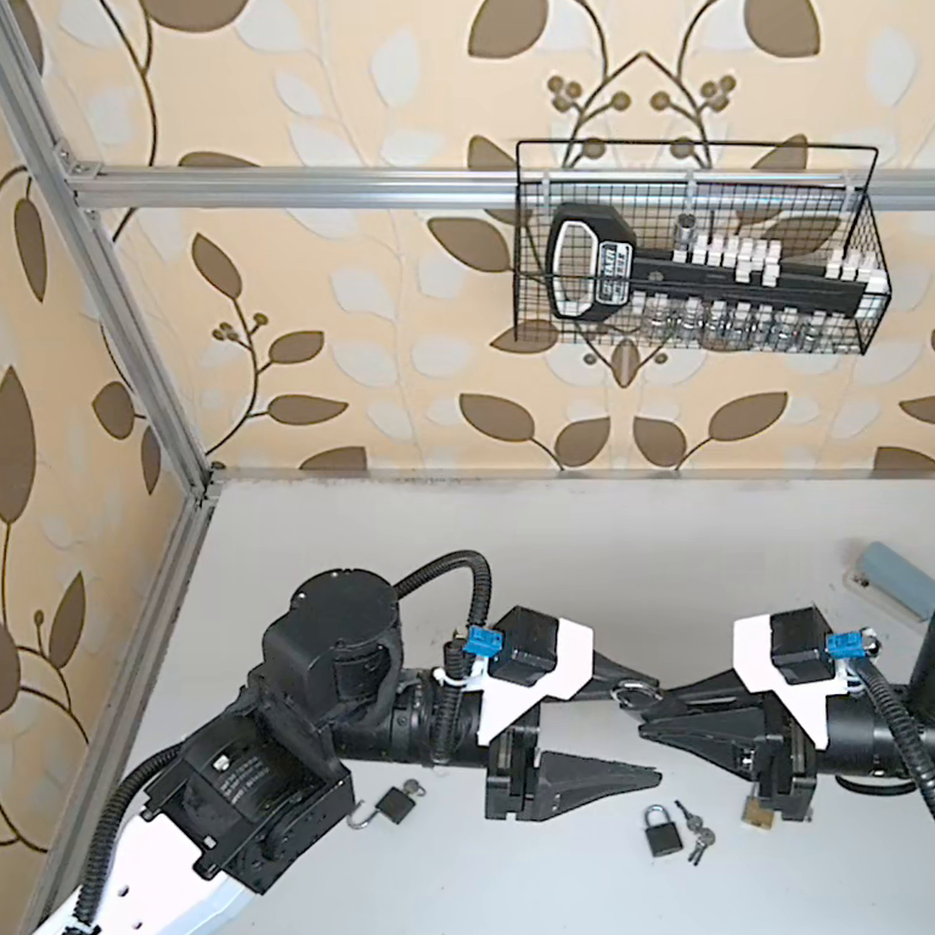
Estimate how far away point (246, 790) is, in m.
0.461
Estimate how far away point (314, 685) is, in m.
0.450
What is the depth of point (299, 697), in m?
0.462
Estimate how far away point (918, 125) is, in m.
0.894
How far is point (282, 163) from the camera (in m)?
0.937
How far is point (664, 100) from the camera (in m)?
0.886
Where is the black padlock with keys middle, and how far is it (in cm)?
(663, 839), 89.8 cm
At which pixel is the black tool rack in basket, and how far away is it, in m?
(596, 271), 0.864 m
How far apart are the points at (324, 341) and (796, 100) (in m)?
0.600
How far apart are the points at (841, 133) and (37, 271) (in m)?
0.842
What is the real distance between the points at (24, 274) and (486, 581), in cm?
72.6
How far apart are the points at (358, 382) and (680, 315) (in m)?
0.457
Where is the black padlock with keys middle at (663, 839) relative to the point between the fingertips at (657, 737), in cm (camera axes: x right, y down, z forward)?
4.2, 17.1, 35.7
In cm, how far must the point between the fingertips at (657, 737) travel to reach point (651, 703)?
2.4
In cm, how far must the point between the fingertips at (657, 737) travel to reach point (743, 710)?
5.6
